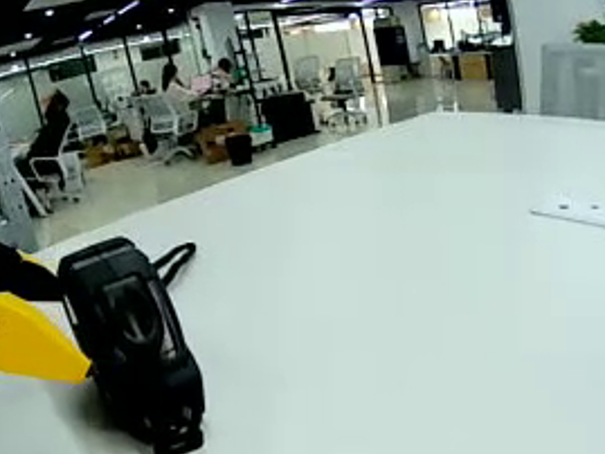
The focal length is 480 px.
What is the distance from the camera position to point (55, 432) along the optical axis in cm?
20.7

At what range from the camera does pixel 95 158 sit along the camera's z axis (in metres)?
4.934

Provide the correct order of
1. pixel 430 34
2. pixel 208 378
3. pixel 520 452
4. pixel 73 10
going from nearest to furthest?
pixel 520 452 < pixel 208 378 < pixel 73 10 < pixel 430 34

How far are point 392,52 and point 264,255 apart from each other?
5.500 meters

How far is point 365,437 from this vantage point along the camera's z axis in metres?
0.194

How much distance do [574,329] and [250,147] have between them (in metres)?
4.311

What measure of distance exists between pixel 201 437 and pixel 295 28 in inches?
220.84

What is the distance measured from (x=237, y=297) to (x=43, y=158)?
3.950 m

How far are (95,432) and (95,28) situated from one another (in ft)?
18.524

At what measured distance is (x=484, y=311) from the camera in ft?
0.908

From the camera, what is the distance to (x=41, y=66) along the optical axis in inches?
177.80

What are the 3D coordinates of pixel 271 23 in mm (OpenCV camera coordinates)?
(-254, -2363, 5209)

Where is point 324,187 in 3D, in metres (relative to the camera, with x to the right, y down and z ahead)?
(0.029, -0.048, 0.590)

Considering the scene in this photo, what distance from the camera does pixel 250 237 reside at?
0.458m

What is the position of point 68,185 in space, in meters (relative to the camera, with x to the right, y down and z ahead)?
(-2.058, -0.399, 3.864)

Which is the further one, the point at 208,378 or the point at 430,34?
the point at 430,34

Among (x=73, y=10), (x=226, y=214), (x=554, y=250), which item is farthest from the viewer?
(x=73, y=10)

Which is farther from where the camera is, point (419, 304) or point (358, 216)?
point (358, 216)

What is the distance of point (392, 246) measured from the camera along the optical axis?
390 millimetres

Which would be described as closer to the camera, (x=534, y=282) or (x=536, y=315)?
(x=536, y=315)

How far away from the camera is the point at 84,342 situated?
20.4 cm

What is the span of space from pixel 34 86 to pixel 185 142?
182.9 cm

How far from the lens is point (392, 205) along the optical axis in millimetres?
490
